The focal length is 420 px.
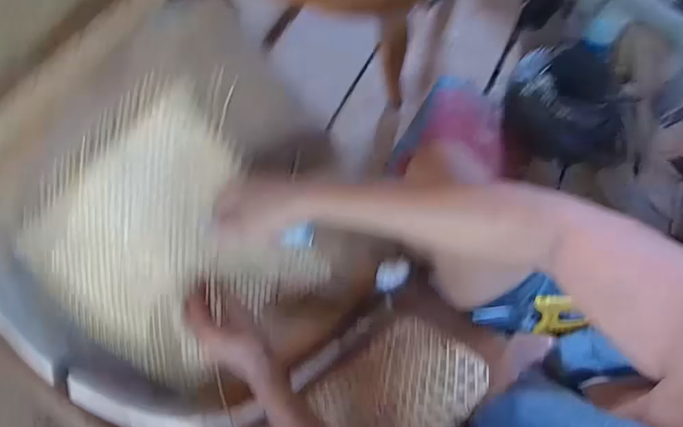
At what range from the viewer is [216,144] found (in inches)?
19.02

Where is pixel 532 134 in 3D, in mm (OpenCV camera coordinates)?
(465, -184, 946)

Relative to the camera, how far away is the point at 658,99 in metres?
0.88

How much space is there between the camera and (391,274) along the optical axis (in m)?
0.64

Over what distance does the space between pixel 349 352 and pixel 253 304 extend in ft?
0.50

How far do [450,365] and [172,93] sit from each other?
17.91 inches

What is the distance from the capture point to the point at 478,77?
109.7 centimetres

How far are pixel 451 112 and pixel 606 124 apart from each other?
0.39m

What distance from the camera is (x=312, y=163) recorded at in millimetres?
542

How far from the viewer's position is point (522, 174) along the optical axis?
1027mm

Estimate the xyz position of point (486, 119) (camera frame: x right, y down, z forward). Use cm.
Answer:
(37.2, -23.7, 102.1)

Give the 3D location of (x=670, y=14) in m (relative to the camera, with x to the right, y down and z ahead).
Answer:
(0.859, -0.494, 0.765)

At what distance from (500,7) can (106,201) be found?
4.443ft

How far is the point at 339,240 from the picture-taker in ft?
1.99

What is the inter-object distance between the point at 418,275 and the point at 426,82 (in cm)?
60.5

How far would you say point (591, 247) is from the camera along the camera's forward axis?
25.5 centimetres

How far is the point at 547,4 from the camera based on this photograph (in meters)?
0.93
